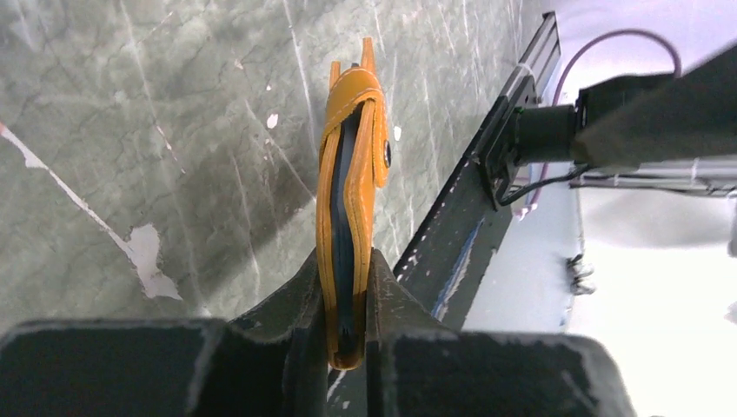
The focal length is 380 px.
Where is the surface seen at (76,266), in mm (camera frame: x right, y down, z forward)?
(-96, 18, 122)

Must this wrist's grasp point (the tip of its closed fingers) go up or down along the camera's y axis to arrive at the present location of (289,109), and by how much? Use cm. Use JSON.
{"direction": "up", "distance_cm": 6.8}

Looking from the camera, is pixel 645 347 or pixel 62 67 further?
pixel 645 347

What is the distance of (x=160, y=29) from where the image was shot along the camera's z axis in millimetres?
139

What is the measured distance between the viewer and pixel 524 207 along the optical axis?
1.576ft

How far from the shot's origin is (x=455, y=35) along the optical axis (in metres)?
0.327

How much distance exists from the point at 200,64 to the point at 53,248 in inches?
3.36

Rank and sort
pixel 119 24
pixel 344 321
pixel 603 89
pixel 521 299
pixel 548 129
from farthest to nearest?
pixel 521 299
pixel 548 129
pixel 603 89
pixel 119 24
pixel 344 321

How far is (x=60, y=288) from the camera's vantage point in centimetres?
11.9

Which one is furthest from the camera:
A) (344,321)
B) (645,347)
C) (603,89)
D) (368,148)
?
(645,347)

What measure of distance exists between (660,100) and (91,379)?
15.2cm

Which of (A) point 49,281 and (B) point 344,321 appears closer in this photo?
(B) point 344,321

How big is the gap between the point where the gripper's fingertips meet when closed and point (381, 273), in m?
0.039

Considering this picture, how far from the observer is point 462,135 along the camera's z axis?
13.60 inches

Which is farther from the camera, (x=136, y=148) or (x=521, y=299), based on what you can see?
(x=521, y=299)

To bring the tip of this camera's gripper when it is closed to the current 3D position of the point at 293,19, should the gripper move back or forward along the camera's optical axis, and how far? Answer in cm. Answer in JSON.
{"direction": "forward", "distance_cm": 3.9}

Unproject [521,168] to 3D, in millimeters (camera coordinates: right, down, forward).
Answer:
(186, -51, 452)

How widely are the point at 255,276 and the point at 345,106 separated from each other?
101 millimetres

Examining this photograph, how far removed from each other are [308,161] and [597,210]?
99.0 centimetres

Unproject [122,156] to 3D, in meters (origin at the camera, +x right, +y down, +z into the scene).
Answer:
(-0.087, -0.019, 0.131)

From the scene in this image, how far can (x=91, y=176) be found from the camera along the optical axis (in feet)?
0.408

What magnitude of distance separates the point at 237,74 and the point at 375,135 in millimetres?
88

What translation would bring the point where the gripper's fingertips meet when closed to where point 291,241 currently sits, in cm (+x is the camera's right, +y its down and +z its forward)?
(-3.3, -0.2, 4.4)

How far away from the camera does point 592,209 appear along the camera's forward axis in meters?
0.958

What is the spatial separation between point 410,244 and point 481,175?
13.3 cm

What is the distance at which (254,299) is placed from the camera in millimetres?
177

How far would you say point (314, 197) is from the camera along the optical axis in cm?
20.5
